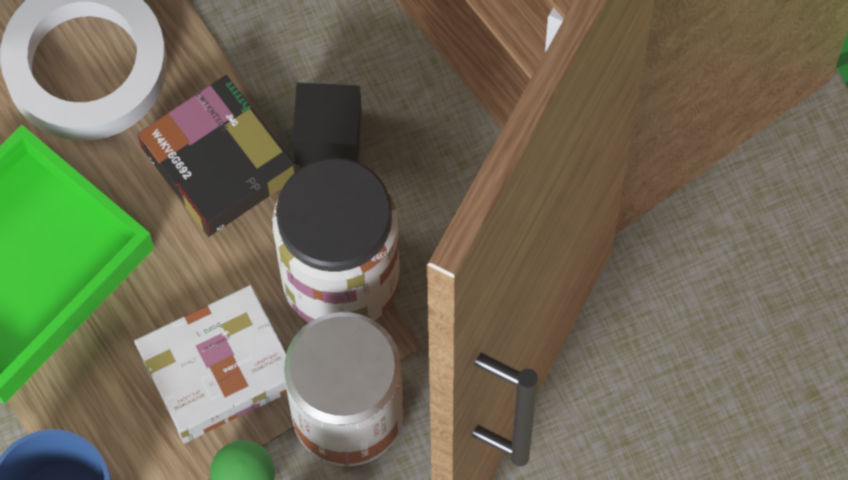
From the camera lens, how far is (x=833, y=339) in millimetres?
1866

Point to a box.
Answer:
(215, 363)

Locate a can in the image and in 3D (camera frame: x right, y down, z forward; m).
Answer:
(344, 388), at (-0.050, 0.093, 1.739)

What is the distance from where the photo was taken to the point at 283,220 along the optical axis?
1.754 meters

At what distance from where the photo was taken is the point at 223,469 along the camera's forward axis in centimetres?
179.4

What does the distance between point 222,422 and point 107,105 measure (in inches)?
9.31

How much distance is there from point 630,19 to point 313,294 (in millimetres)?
425

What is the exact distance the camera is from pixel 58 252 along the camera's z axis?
6.183 feet

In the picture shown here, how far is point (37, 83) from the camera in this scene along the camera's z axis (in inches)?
75.98

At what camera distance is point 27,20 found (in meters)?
1.920

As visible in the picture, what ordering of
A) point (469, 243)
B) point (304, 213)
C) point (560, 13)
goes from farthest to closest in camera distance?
point (304, 213) → point (560, 13) → point (469, 243)

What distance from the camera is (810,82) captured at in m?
1.898

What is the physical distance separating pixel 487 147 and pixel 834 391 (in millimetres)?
291

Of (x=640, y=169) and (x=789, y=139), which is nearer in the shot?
(x=640, y=169)

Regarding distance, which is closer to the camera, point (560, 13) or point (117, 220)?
point (560, 13)

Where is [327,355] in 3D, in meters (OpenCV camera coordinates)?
(-0.061, 0.073, 1.746)

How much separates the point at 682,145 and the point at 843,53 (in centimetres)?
114.9

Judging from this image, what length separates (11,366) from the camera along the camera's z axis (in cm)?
182.8

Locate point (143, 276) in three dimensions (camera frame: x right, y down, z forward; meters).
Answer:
(-0.191, 0.025, 1.881)
